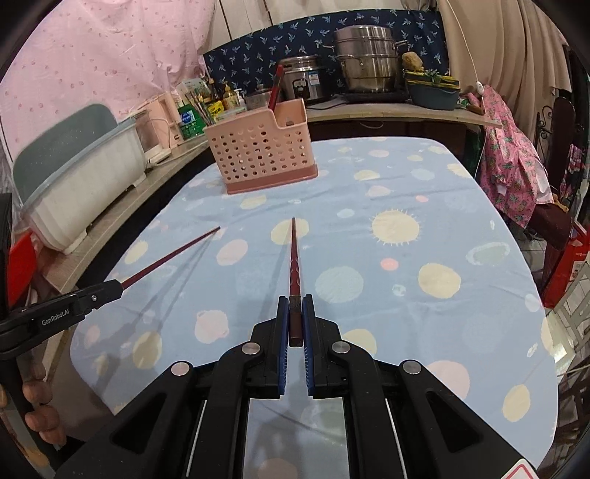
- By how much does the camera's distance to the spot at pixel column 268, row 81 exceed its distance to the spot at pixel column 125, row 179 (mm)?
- 683 millimeters
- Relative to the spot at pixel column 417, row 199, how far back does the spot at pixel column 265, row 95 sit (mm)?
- 611 millimeters
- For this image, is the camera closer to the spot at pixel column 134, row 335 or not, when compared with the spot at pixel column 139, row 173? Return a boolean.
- true
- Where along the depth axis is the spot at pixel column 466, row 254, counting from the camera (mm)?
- 204 millimeters
